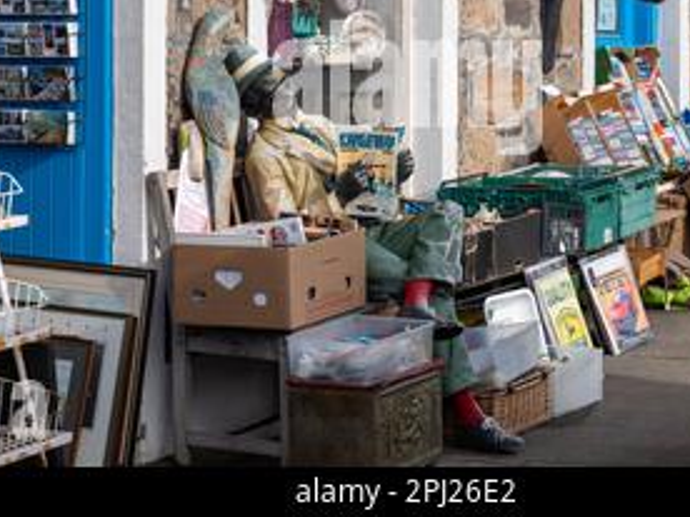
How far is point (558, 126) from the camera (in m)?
9.438
